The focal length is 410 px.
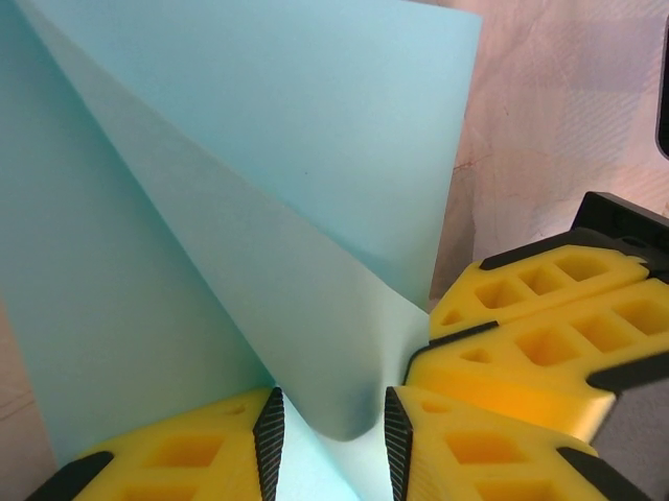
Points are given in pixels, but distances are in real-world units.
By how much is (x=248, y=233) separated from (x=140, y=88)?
2.6 cm

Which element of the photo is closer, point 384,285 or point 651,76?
point 384,285

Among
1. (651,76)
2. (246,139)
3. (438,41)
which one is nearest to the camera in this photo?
(246,139)

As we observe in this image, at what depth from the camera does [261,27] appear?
6.4 centimetres

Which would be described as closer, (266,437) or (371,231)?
(266,437)

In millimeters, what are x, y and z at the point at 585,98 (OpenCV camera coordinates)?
(110, -66, 174)

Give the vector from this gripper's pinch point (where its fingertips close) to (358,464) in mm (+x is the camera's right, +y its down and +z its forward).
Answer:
(7, 23, 19)

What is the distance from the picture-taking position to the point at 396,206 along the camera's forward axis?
0.336 ft

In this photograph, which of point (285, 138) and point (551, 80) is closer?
point (285, 138)

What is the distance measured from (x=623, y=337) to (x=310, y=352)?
0.218 feet

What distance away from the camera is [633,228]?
12.5 centimetres

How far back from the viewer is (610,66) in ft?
0.602

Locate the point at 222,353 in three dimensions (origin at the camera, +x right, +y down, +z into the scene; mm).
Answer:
(-20, 19, 78)

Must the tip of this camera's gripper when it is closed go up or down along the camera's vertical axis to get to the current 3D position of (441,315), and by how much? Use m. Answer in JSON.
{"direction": "up", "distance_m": 0.019}

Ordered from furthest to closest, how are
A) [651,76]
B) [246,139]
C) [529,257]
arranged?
[651,76]
[529,257]
[246,139]

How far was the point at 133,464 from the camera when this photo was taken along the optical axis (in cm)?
6.0

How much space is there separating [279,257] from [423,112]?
0.054m

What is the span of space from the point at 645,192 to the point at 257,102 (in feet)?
1.297

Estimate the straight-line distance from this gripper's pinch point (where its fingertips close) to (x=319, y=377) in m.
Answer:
0.011

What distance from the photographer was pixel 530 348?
9.4 cm

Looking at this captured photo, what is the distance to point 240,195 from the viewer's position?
6.5cm

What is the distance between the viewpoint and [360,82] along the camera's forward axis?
8.1 centimetres

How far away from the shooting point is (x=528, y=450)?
0.062 metres

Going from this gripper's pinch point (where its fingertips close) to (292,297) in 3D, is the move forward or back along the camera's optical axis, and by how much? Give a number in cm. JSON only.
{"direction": "back", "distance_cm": 1.8}

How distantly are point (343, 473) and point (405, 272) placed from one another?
60 millimetres

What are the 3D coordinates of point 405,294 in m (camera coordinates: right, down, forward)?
(0.022, 0.012, 0.116)
